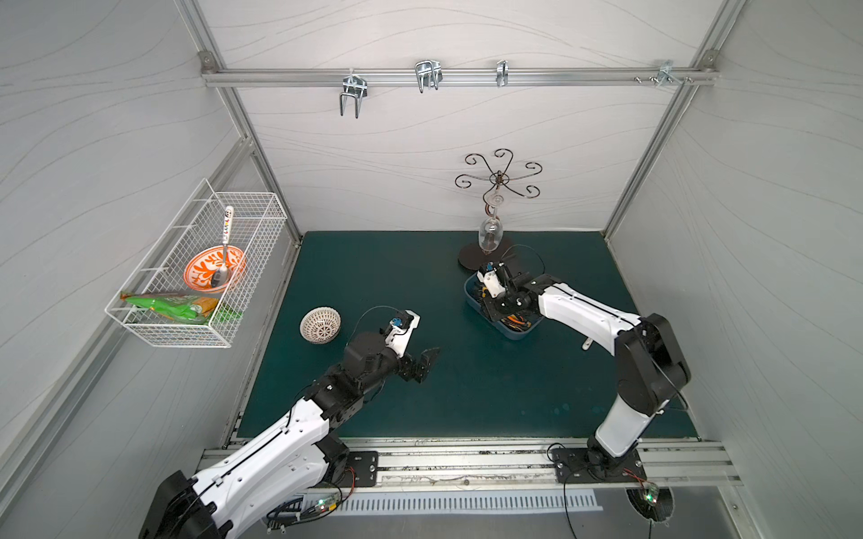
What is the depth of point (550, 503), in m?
0.71
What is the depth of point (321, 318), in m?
0.98
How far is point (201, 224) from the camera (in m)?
0.73
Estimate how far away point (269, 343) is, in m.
0.96
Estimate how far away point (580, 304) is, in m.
0.58
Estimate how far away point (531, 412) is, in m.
0.83
